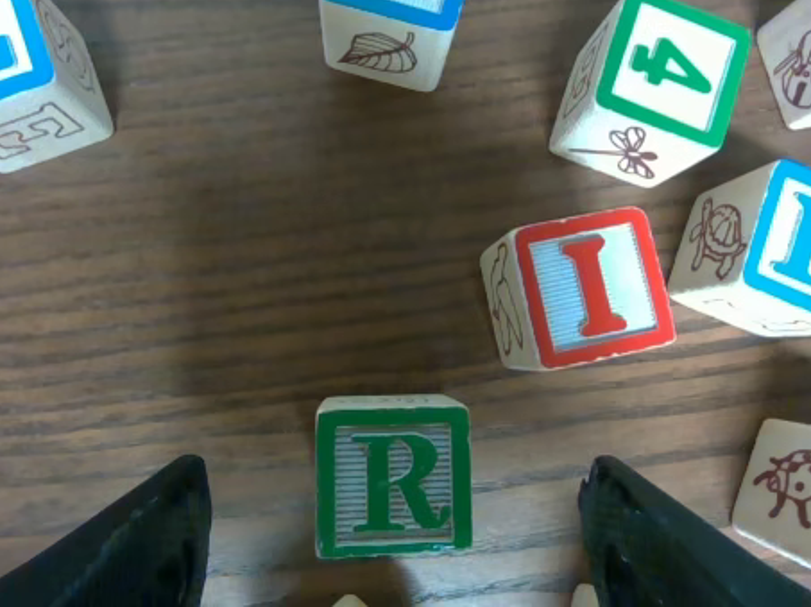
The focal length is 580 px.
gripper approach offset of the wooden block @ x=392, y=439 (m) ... 0.017
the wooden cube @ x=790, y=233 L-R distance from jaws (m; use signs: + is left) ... -0.086
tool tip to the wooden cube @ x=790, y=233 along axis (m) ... 0.044
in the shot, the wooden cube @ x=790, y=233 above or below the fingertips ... above
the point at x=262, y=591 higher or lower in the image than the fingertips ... lower
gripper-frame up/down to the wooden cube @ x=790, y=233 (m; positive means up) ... +0.028
